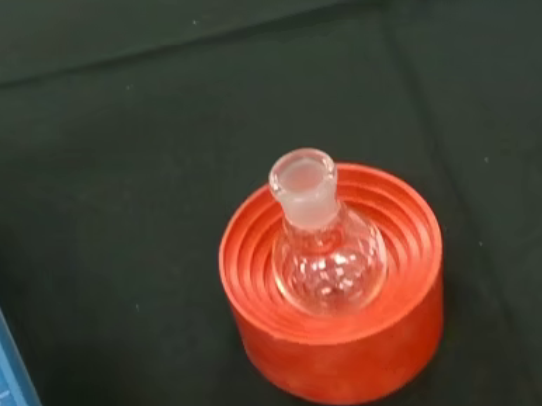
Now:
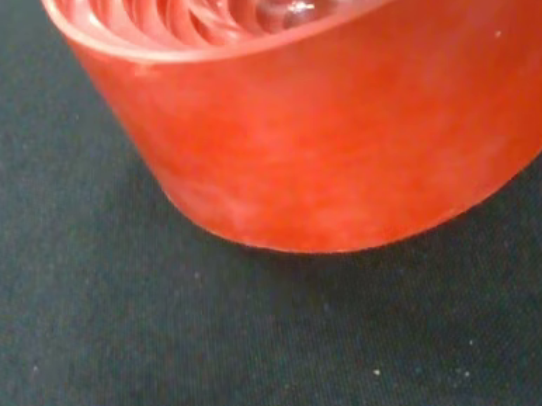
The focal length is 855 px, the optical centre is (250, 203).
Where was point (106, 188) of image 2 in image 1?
[218, 350]
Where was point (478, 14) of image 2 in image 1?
[404, 333]
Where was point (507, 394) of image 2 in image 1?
out of view
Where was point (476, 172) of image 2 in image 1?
[395, 379]
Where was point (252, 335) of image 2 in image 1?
out of view
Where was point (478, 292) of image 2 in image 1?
out of view
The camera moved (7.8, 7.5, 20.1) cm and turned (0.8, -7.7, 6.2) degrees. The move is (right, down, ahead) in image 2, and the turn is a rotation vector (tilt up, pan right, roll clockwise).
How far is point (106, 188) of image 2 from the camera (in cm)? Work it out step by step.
Match in image 1: (218, 350)
Lens distortion: small
Corrected for the turn = (218, 350) rotated by (-0.8, 7.7, -6.2) degrees = (350, 359)
Shift in x = 350 - 106 = 244 px
Pixels from centre = 350 - 250 = 100 px
Depth = (focal length * move right - pixels from centre * move ahead) / shift = (855 * 7.8 - 100 * 20.1) / 244 = (6669 - 2010) / 244 = 4659 / 244 = 19.1 cm
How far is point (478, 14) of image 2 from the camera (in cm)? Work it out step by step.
Match in image 1: (404, 333)
Lens distortion: small
Corrected for the turn = (404, 333) rotated by (-0.8, 7.7, -6.2) degrees = (541, 326)
Shift in y = 326 - 14 = 312 px
Pixels from centre = 326 - 203 = 123 px
Depth = (focal length * move down - pixels from centre * move ahead) / shift = (855 * 7.5 - 123 * 20.1) / 312 = (6412.5 - 2472.3) / 312 = 3940.2 / 312 = 12.6 cm
